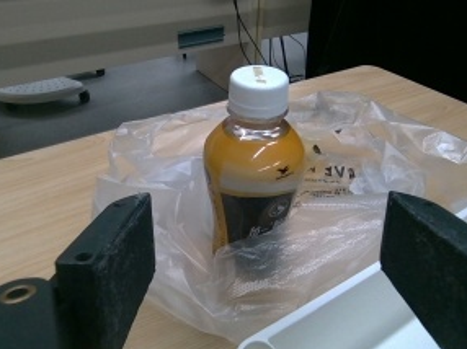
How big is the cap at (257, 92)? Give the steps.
Real size ~ 2.9 cm
Edge pixels: (229, 92), (288, 92)
Apparent size = 288 - 229 = 59 px
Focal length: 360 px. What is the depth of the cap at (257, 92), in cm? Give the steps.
Distance from the camera = focal length * real size / apparent size = 360 * 2.9 / 59 = 17.7 cm
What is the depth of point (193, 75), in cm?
205.7
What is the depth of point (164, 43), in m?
1.40
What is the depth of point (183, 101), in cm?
180.3
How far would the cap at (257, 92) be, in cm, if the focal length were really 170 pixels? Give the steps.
Distance from the camera = focal length * real size / apparent size = 170 * 2.9 / 59 = 8.4 cm
